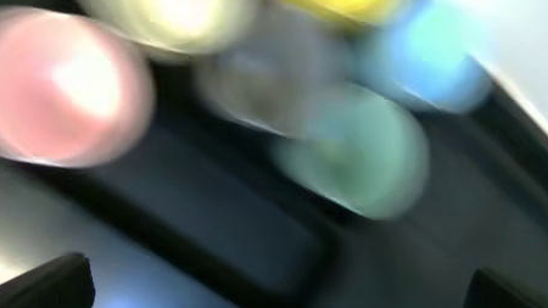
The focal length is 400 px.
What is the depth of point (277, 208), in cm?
31.9
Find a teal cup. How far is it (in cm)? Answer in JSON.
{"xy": [357, 152], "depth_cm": 25.6}
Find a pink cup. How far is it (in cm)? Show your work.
Pixel: (48, 83)
Edge pixels: (30, 162), (56, 13)
Size in the image = sqrt((56 - 30)^2 + (162 - 13)^2) = 151 px
True size ≈ 7.5 cm
Distance from the camera = focal length * true size / size in the image = 400 * 7.5 / 151 = 19.9 cm
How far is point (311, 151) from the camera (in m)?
0.254
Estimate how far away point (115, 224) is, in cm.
27.6
